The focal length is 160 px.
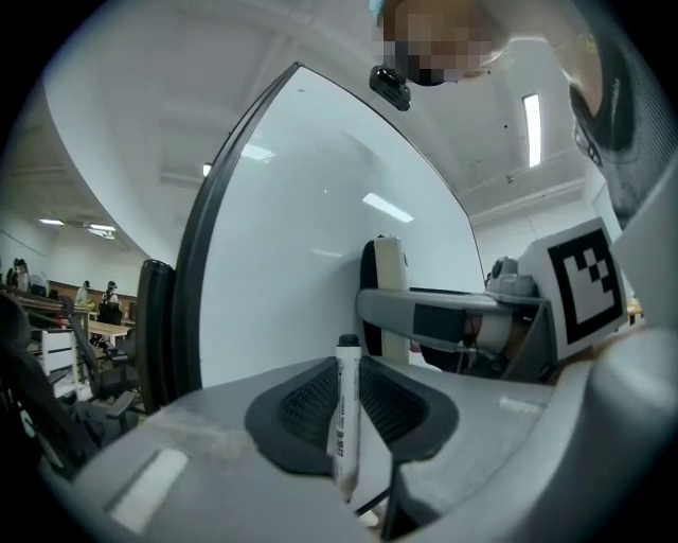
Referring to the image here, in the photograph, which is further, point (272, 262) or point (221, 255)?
point (272, 262)

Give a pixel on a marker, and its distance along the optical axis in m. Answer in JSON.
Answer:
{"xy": [345, 419], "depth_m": 0.090}

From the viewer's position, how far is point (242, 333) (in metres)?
0.096

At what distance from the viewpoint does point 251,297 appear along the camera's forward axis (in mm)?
105

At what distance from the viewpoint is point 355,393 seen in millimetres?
95

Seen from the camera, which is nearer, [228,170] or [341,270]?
[228,170]

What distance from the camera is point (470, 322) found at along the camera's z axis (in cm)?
7.2

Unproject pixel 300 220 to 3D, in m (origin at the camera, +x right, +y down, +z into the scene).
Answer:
(-0.037, -0.049, 0.139)

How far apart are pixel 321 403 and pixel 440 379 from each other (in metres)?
0.066

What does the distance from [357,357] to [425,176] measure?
55.5 cm

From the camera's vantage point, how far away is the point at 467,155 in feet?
6.171

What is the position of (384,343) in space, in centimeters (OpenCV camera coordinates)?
(3.7, 6.0, 12.9)

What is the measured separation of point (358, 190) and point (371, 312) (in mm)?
162

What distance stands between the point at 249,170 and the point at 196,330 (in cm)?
13.0

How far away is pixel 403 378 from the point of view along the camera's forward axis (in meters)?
0.069

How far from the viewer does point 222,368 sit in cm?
8.3

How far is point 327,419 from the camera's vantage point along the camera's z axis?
0.273 ft

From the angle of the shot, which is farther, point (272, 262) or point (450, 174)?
point (450, 174)
